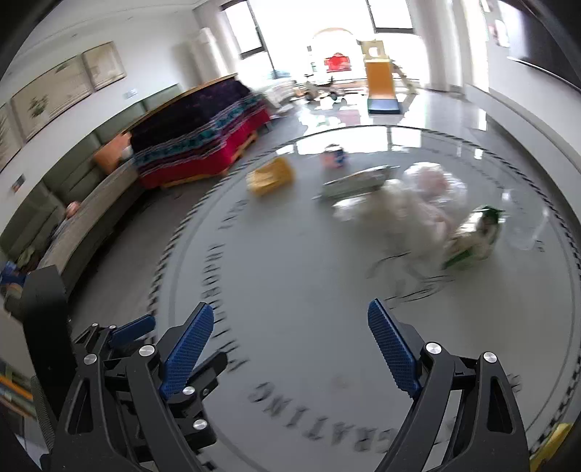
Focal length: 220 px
Seen from the camera, of pixel (231,126) and pixel (406,133) the further one is pixel (231,126).
Comparing pixel (125,161) with pixel (417,243), the nearer to the camera is pixel (417,243).
From where the picture was taken, pixel (280,276) is about 27 centimeters away.
From where the picture was taken, pixel (436,121) is about 144 centimeters away.
From the lens, pixel (226,278) is about 29 centimeters away.
distance from pixel (280,276) to pixel (231,126) is roughly 149 centimeters
